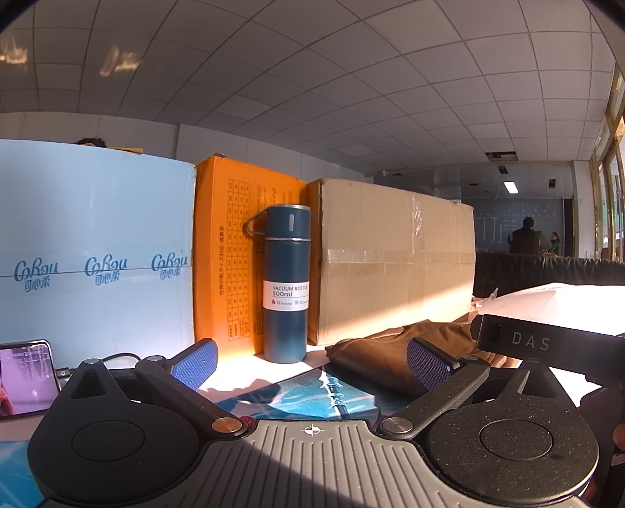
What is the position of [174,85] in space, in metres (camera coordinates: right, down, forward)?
(-1.528, -2.000, 2.441)

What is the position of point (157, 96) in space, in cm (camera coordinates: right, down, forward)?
(-182.4, -201.0, 259.4)

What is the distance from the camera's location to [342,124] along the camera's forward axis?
3773 mm

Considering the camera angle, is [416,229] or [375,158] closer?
[416,229]

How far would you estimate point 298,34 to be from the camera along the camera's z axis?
1821 millimetres

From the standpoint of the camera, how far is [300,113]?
3.437m

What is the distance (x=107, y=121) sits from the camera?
2.729m

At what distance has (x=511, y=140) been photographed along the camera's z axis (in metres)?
3.361

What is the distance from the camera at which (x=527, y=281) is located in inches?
52.95

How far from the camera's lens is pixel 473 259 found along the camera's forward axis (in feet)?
2.055

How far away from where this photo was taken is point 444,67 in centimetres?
206.9

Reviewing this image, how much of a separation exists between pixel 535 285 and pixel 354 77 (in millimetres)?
2521

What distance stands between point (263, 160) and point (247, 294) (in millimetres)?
4515

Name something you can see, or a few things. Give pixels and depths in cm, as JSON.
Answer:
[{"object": "pale blue box", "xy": [94, 242], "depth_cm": 24.8}, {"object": "orange box", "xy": [234, 258], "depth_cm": 39.2}, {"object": "vacuum bottle", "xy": [285, 289], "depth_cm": 39.0}]

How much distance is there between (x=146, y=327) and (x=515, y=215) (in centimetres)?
754.3

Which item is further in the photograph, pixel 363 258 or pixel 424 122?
pixel 424 122

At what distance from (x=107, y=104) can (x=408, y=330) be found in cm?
394.7

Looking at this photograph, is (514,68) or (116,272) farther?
(514,68)
